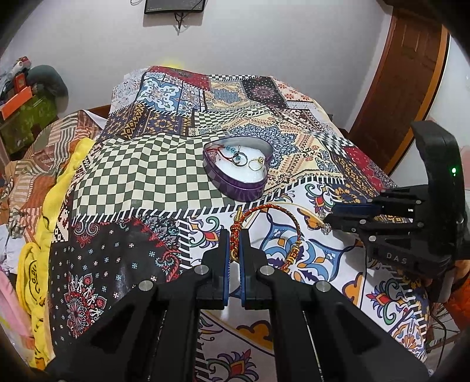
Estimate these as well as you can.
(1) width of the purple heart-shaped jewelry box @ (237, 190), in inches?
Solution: 3.4 in
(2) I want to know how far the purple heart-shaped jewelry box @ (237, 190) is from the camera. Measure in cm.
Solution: 22.3 cm
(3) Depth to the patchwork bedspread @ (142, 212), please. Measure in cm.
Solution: 19.5 cm
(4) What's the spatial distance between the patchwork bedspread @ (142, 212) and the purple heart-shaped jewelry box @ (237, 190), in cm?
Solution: 12.0 cm
